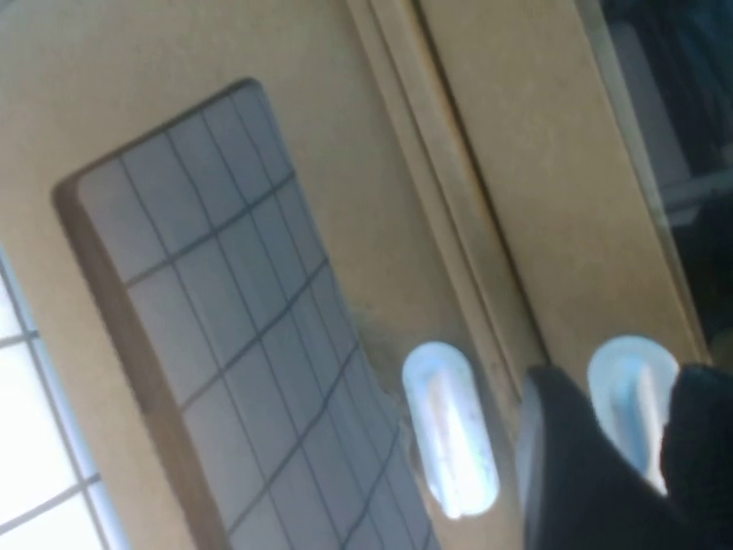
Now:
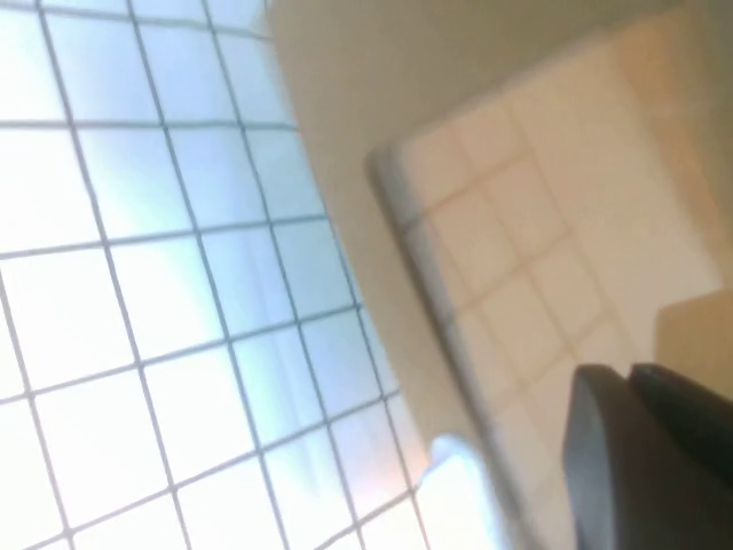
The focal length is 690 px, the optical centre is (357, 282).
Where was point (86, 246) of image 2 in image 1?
out of view
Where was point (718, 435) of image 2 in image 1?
on the gripper
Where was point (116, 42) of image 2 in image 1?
out of view
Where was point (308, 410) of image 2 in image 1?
out of view
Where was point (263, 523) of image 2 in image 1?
out of view
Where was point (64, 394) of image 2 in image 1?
out of view
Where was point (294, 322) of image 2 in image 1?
out of view
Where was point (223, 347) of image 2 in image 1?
out of view
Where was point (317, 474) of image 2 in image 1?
out of view
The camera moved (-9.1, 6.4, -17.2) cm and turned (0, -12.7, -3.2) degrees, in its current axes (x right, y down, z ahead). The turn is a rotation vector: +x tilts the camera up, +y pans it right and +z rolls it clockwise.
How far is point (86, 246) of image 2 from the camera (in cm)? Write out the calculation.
Same point in image 1: out of view, so can't triangulate
Estimated depth: about 27.0 cm
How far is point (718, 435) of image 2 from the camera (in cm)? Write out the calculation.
Same point in image 1: it moves with the camera, so can't triangulate
Estimated depth: about 8.7 cm
